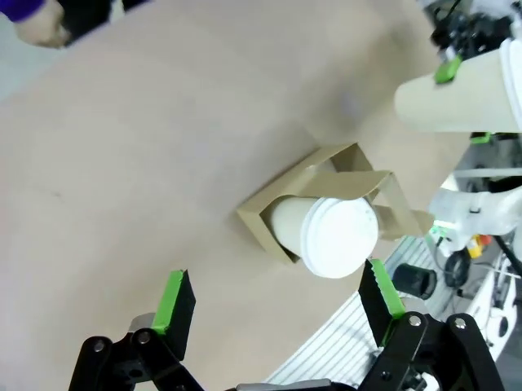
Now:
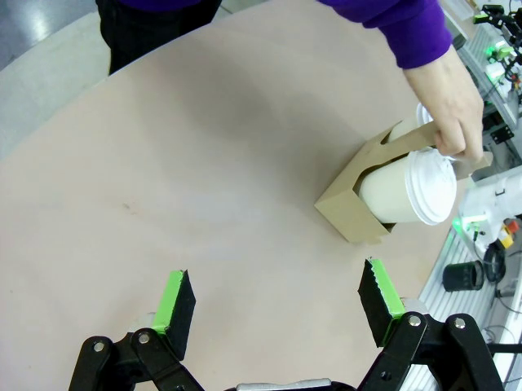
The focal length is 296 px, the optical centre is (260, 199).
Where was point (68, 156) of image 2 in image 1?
[13, 142]
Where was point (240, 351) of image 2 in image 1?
hidden
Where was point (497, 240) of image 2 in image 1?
[465, 248]
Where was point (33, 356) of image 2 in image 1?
out of view
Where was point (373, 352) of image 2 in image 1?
[281, 350]
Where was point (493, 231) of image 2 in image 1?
[460, 241]
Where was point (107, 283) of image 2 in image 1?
[42, 262]
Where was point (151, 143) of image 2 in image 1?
[85, 132]
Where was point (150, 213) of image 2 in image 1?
[79, 202]
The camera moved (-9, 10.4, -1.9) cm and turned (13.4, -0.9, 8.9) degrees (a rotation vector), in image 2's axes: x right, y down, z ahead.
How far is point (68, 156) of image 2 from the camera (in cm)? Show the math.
In image 1: (13, 142)
Lens distortion: too large to triangulate
Depth by eye ≈ 33.2 cm
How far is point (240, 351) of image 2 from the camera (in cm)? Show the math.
In image 1: hidden, so can't triangulate
Depth by eye ≈ 34.4 cm
